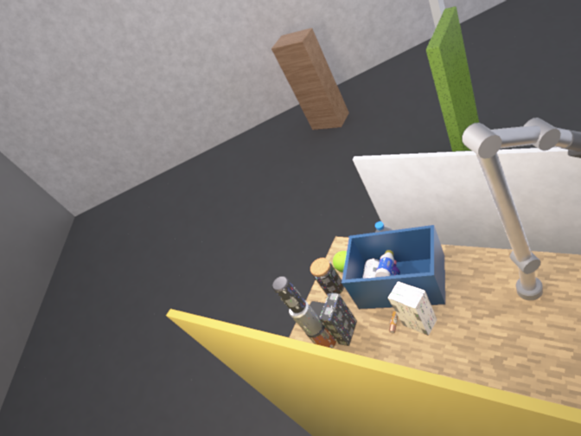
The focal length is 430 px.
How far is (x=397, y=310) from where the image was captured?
52.92 inches

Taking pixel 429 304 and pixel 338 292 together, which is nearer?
pixel 429 304

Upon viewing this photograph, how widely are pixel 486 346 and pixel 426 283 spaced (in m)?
0.244

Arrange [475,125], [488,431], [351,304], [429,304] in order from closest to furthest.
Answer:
[488,431], [475,125], [429,304], [351,304]

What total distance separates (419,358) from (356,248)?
1.432 feet

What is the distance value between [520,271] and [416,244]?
358 millimetres

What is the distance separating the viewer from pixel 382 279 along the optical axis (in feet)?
4.470

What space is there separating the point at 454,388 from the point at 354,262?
829mm

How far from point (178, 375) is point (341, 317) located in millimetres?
1619

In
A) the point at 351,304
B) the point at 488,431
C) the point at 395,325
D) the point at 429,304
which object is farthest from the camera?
the point at 351,304

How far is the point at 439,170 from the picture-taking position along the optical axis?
5.802 feet

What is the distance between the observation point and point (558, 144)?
96.8 centimetres

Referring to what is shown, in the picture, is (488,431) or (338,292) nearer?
(488,431)

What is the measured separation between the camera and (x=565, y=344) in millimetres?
1156

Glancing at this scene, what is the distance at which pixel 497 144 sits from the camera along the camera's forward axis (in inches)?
34.75

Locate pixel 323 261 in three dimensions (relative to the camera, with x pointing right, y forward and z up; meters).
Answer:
(0.121, 1.554, -0.157)

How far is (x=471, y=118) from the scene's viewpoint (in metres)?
2.550

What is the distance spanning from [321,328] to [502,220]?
0.655 m

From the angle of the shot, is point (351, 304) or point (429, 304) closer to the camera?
point (429, 304)

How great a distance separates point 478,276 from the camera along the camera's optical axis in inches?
55.39

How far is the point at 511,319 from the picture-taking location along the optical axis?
1.266m

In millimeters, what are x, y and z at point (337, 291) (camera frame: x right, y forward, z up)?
(175, 1594, -273)

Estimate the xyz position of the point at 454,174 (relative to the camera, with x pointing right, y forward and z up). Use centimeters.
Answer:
(67.1, 174.9, 17.8)
